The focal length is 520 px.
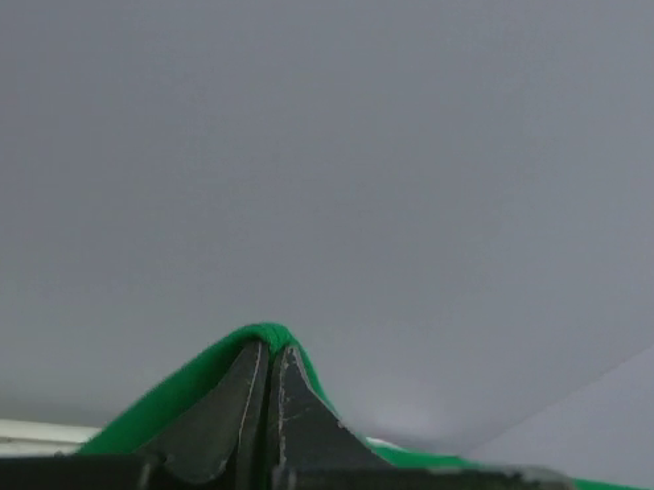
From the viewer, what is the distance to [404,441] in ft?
2.989

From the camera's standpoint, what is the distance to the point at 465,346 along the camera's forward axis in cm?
70.1

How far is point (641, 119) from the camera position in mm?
470

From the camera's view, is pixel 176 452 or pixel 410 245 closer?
pixel 176 452

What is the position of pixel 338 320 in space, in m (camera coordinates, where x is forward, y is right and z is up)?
(0.580, 0.013, -0.085)

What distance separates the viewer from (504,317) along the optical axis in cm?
66.7

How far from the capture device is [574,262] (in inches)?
24.03

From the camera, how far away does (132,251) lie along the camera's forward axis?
0.429 m

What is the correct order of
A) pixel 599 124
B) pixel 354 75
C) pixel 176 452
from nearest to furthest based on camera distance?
pixel 176 452 < pixel 354 75 < pixel 599 124

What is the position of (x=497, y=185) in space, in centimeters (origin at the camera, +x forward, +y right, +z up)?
(48.4, 15.6, 5.4)

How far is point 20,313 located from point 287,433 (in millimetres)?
460

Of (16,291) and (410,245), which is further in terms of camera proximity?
(410,245)

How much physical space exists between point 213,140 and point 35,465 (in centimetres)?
35.8

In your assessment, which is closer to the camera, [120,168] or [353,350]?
[120,168]

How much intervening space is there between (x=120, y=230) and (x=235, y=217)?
94 millimetres

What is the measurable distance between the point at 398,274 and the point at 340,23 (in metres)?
0.278

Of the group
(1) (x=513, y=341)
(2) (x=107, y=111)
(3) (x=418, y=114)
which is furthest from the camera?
(1) (x=513, y=341)

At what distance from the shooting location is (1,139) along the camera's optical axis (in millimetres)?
330

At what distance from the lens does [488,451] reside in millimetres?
1000

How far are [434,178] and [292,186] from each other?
126 mm

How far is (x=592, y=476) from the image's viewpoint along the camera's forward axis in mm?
850

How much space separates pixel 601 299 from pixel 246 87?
22.40 inches

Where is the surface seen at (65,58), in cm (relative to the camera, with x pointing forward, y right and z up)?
(30.5, -15.8, 11.2)
